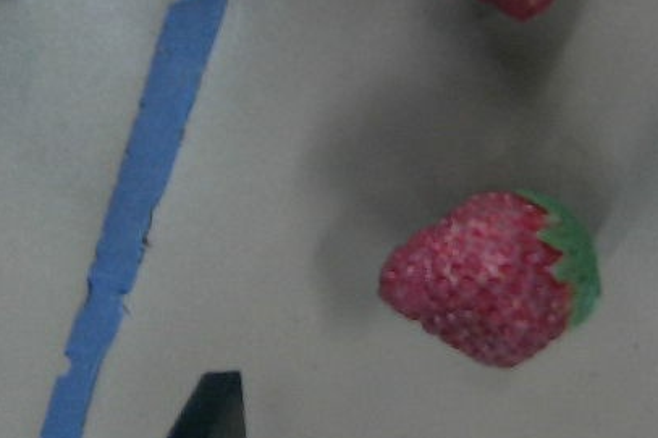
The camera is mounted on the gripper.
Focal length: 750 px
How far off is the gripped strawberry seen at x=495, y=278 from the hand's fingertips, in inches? About 1.8 inches from the gripped strawberry seen at x=495, y=278.
